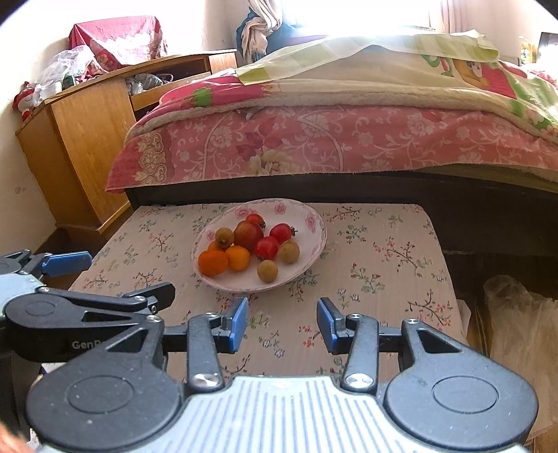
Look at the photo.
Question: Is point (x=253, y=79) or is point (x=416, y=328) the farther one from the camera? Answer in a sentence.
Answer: The more distant is point (x=253, y=79).

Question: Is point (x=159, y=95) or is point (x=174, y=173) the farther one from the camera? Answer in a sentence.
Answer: The more distant is point (x=159, y=95).

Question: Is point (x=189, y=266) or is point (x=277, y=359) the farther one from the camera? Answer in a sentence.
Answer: The more distant is point (x=189, y=266).

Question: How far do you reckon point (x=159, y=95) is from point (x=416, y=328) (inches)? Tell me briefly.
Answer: About 48.2 in, straight-line.

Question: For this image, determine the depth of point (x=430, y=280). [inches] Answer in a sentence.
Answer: It's roughly 10.7 in from the lens.

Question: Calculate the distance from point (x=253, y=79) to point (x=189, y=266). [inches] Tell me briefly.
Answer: Straight line: 12.8 in.

